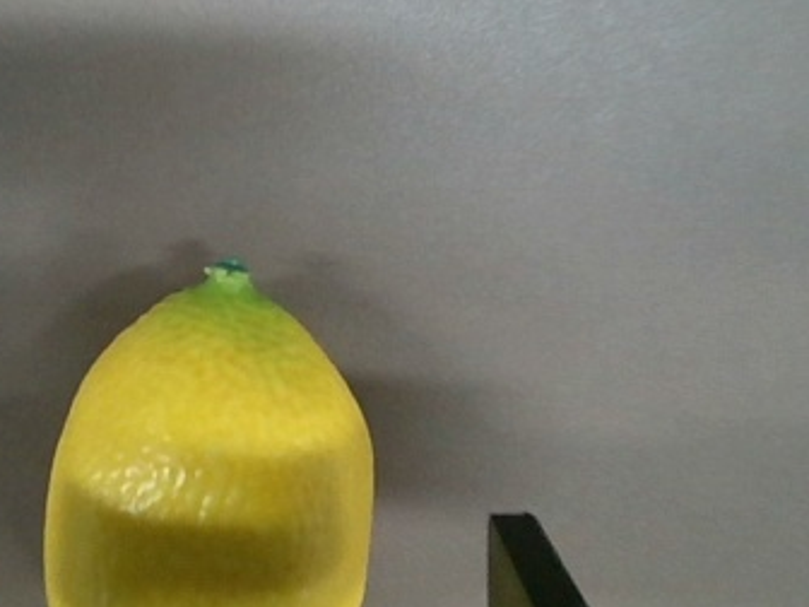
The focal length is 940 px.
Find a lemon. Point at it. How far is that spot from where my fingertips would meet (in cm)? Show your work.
Where the fingertips would meet: at (216, 531), depth ≈ 16.4 cm
Lemon: at (210, 490), depth ≈ 15.4 cm
Forward = object depth - fingertip depth = 15.4 - 16.4 = -1.0 cm
Right of the fingertips ≈ 0.0 cm
Down from the fingertips ≈ -1.0 cm
Distance = sqrt(forward^2 + right^2 + down^2) = sqrt((-1.0)^2 + 0.0^2 + (-1.0)^2) = 1.4 cm
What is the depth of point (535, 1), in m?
0.195
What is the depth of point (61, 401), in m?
0.210
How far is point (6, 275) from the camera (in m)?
0.205
